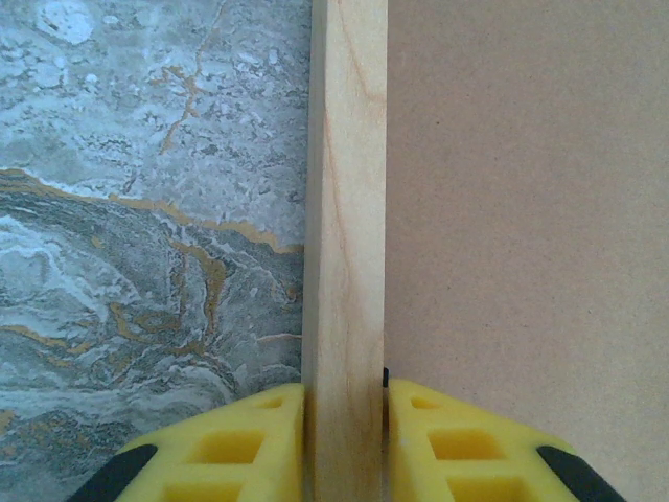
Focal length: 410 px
Prompt: From the camera's point of view, which is nearer: the spot at pixel <408, 53> or the spot at pixel <21, 116>?
Response: The spot at pixel <21, 116>.

Prompt: From the camera's point of view, which is nearer: the spot at pixel <70, 379> or the spot at pixel <635, 474>?
Response: The spot at pixel <70, 379>.

Prompt: Depth reading at the spot at pixel <317, 293>?
Response: ~8.7 cm.

Prompt: How much distance separates the camera from the spot at pixel <95, 453>?
Response: ~8.4 cm.

